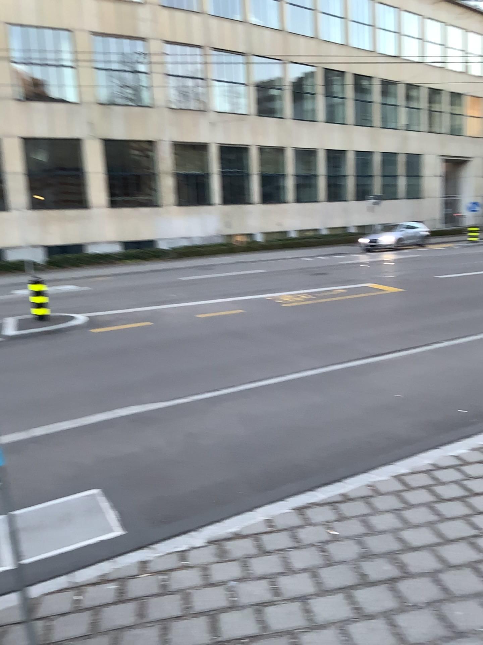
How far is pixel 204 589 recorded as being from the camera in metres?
2.43

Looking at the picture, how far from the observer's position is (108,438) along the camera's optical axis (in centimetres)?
448

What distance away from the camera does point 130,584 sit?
99.3 inches

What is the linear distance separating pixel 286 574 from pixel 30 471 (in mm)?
2252

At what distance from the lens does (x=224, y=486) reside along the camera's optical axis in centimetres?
344

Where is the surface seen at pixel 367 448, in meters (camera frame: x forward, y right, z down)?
(3.85, 0.91, 0.96)

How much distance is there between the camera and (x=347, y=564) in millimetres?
2525

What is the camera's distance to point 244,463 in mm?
3770

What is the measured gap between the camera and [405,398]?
4.83 m

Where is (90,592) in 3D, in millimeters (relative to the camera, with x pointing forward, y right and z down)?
(2490, -699, 1288)

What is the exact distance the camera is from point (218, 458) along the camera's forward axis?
3.89m

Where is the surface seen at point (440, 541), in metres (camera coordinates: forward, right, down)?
(2.62, 0.98, 1.11)

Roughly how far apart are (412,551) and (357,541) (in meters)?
0.27

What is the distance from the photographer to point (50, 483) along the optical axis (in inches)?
145

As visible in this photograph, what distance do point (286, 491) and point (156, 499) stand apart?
82cm
